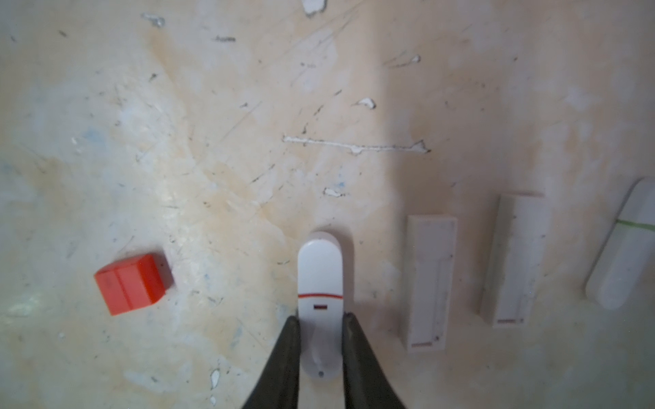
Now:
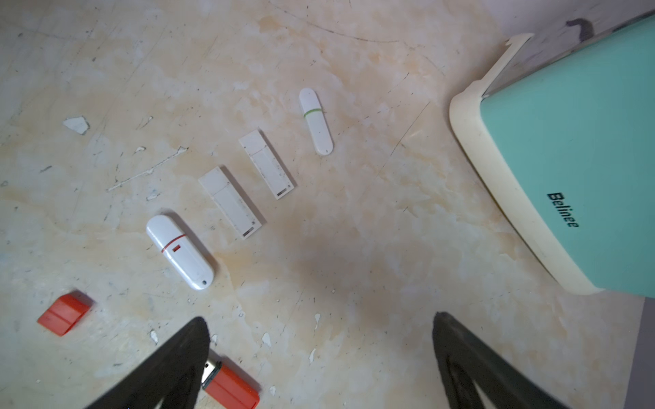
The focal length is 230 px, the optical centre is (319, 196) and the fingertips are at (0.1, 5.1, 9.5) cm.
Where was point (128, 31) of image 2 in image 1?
out of view
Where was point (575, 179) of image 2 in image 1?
out of view
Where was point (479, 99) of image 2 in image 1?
out of view
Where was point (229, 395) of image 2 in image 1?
out of view
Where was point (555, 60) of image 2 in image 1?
out of view
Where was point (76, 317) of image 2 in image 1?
[141, 301]
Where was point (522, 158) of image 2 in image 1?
out of view
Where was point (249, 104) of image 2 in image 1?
[563, 140]
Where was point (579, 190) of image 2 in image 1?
out of view
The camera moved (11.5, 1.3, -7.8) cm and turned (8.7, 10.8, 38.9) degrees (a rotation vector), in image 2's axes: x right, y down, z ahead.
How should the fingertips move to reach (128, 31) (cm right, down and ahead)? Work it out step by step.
Match in image 1: out of view, so can't triangulate
Depth ≈ 17.6 cm
Right of the camera ≈ -14.7 cm
Down from the camera ≈ -11.9 cm
Offset = (right, down, depth) − fingertips = (-14.7, -11.9, 17.6) − (0.1, 5.1, 9.5) = (-14.8, -17.0, 8.1) cm
Would closing now pinch that exact spot? no
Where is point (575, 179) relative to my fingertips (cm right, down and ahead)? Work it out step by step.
Match in image 1: out of view, so can't triangulate
Depth ≈ 20.8 cm
Right of the camera ≈ 23.3 cm
Down from the camera ≈ -1.4 cm
Offset = (right, down, depth) − fingertips = (23.3, -1.4, 20.8) − (0.1, 5.1, 9.5) = (23.2, -6.5, 11.3) cm
Would closing now pinch that exact spot? no
